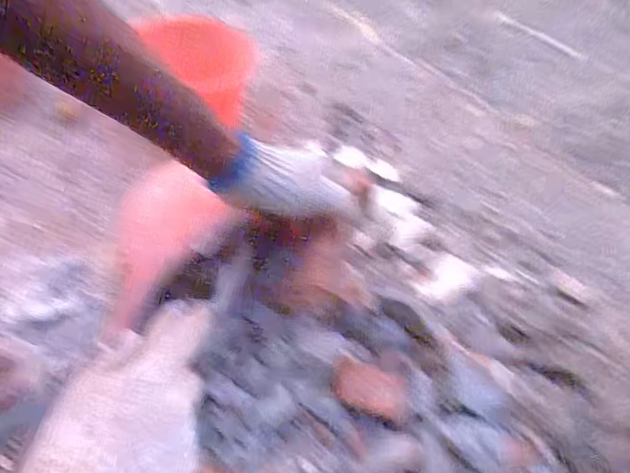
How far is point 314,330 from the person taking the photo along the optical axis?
521mm

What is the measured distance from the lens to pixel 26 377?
0.512m

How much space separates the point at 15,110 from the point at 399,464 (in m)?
0.797

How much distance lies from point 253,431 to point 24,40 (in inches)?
14.83

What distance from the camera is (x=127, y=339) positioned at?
1.190ft

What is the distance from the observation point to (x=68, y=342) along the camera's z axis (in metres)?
0.554

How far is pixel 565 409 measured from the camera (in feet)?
1.543

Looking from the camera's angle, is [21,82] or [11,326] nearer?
[11,326]

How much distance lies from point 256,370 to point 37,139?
1.834 feet

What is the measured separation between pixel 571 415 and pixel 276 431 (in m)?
0.295

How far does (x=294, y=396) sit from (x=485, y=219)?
450 mm

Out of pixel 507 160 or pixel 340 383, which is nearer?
pixel 340 383

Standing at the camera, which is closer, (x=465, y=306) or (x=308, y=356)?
(x=308, y=356)

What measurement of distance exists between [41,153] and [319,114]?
514mm

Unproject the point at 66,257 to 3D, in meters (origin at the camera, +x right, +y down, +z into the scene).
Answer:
(-0.340, 0.029, 0.637)

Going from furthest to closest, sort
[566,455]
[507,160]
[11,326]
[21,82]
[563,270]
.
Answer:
[507,160], [21,82], [563,270], [11,326], [566,455]

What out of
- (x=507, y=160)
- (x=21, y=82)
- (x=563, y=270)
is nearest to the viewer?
(x=563, y=270)

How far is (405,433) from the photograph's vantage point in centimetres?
46.4

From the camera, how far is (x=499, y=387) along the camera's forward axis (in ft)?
1.544

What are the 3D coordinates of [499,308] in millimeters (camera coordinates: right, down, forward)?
(224, 87, 568)

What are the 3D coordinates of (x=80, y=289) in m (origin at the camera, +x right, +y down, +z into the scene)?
(-0.307, 0.069, 0.609)

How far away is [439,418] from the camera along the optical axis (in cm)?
46.5

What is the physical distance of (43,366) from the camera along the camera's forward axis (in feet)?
1.730
